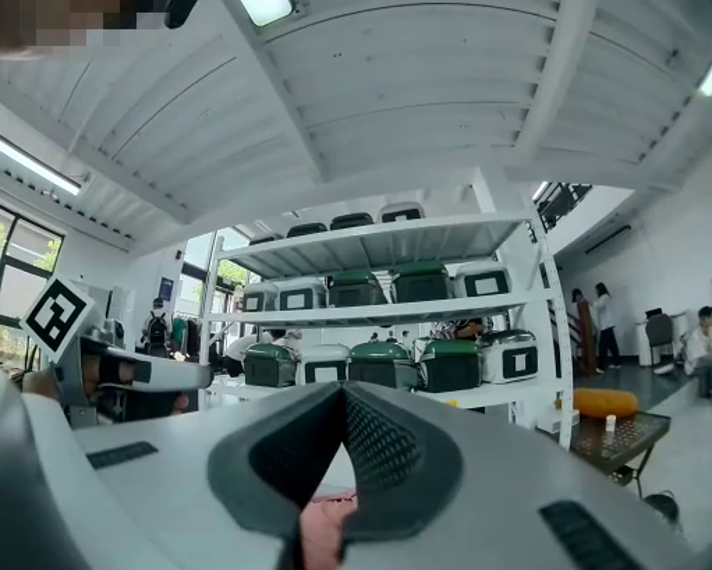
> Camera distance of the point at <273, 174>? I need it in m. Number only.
1.915
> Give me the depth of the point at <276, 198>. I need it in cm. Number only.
198.6
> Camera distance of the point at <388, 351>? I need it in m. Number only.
0.973
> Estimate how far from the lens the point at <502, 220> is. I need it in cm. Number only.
95.6
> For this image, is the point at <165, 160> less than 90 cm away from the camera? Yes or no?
no
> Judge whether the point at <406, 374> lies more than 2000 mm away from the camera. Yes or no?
no
